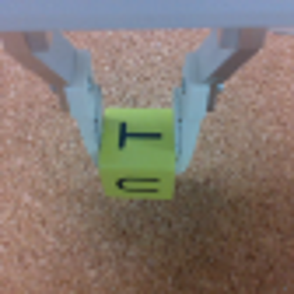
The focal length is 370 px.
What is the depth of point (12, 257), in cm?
20.8
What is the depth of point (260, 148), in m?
0.239
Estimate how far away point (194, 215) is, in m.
0.216
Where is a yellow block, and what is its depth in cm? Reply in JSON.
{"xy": [138, 155], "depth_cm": 18.4}
